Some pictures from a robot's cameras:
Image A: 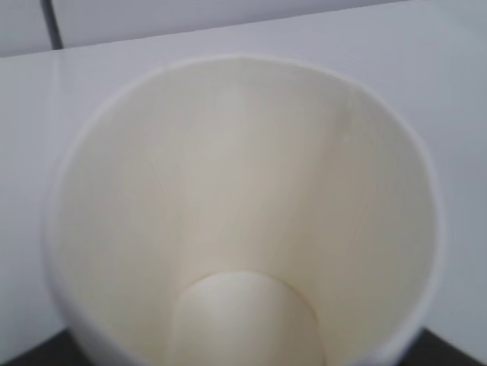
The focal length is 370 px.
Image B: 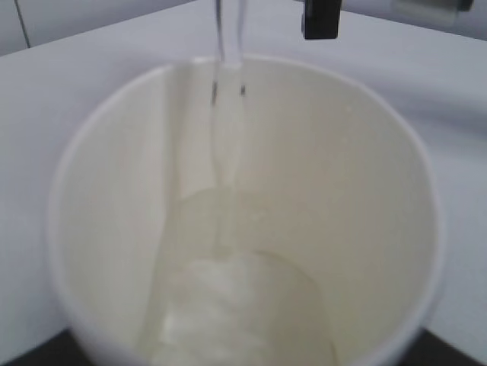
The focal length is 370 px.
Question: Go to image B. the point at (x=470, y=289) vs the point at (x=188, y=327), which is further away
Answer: the point at (x=470, y=289)

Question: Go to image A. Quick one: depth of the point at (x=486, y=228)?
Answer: about 16.0 cm

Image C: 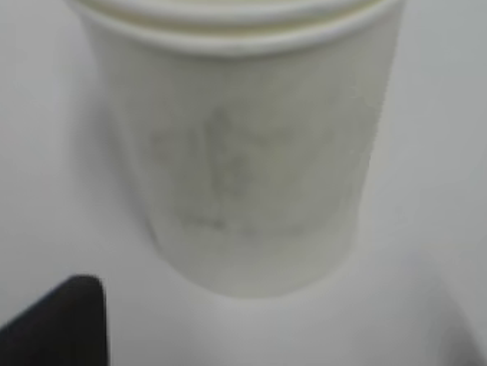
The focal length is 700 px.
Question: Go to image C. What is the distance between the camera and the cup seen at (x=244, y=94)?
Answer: about 11.3 cm

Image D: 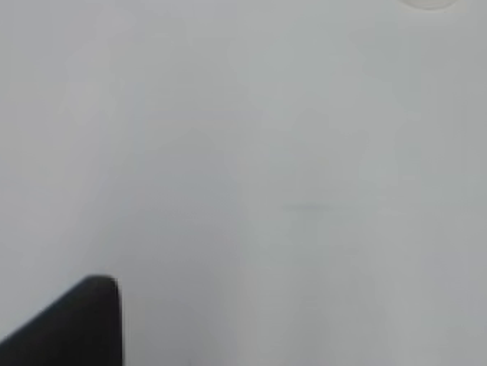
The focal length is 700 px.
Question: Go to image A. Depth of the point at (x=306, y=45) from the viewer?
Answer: about 31.7 cm

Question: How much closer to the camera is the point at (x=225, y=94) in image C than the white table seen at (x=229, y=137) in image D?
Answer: 32.5 cm

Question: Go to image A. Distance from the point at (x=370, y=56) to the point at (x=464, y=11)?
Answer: about 17.6 cm

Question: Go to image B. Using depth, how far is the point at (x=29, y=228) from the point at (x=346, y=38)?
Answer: about 41.2 cm

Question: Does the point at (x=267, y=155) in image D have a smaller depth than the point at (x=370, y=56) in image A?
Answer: nope

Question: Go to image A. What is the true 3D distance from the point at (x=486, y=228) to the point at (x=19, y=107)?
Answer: about 25.8 cm

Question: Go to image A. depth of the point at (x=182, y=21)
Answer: about 34.2 cm

